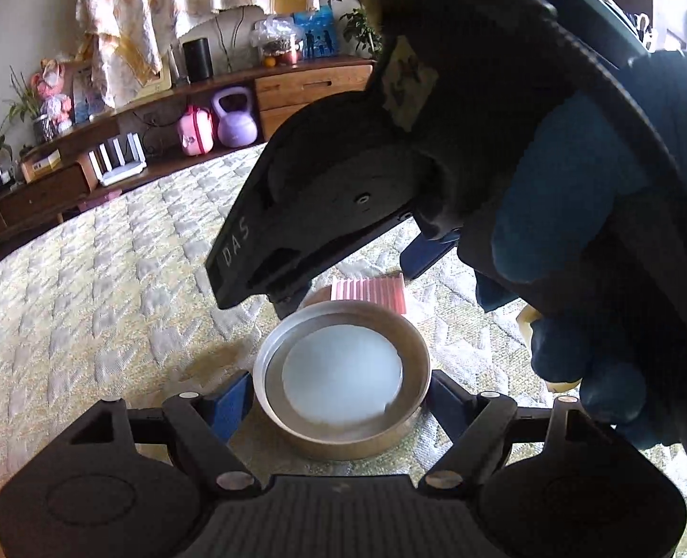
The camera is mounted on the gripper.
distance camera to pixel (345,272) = 8.6 inches
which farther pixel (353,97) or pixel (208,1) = pixel (208,1)
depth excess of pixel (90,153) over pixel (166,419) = 45.0 inches
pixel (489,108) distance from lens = 2.4 inches
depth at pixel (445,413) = 4.5 inches
